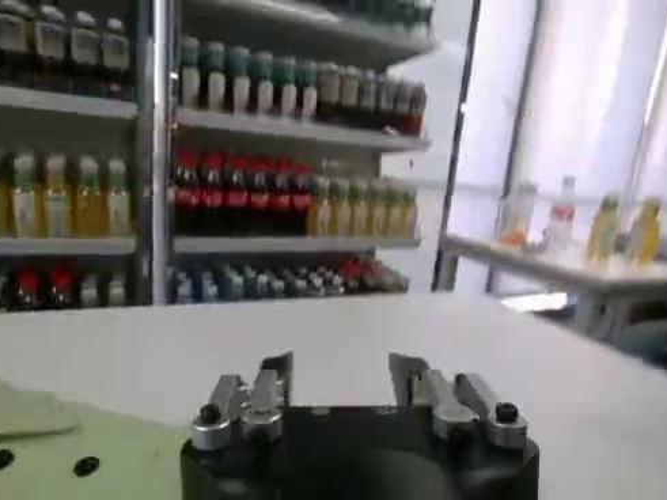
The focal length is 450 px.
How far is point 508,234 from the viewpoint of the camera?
148.5cm

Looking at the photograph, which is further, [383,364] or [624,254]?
[624,254]

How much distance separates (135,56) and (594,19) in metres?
2.703

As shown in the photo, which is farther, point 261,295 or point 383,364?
point 261,295

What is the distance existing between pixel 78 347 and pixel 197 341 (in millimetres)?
122

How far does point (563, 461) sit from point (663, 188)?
3.661 meters

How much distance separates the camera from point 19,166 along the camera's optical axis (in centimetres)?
107.9

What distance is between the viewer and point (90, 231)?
117.8 cm

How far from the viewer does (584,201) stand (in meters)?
2.983

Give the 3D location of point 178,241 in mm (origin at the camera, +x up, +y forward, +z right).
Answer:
(25, 1265, -444)

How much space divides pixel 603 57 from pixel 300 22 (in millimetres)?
2289

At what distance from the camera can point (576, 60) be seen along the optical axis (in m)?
2.707

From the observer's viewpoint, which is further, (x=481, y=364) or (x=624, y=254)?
(x=624, y=254)

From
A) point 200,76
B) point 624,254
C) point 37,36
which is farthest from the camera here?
point 624,254

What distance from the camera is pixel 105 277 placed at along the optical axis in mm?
1328

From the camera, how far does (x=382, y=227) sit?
1610mm

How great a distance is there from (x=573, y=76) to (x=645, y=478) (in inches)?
114.38

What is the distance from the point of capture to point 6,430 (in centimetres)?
31.5

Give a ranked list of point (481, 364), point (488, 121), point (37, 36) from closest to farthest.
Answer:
point (481, 364), point (37, 36), point (488, 121)

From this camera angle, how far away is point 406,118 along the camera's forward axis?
5.333 ft

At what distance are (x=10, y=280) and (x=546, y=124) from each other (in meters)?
2.764

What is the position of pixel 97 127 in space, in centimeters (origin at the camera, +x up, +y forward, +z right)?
(38.3, 136.9, -73.8)

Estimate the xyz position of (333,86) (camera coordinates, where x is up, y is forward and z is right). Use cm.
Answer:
(52.8, 145.3, -0.2)
